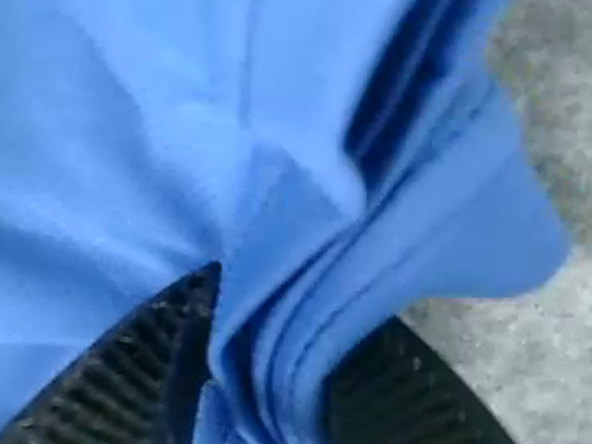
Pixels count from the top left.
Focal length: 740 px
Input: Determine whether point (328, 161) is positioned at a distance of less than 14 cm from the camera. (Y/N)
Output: Y
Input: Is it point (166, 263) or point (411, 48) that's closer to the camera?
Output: point (411, 48)
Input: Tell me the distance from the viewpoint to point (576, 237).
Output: 11.3 cm
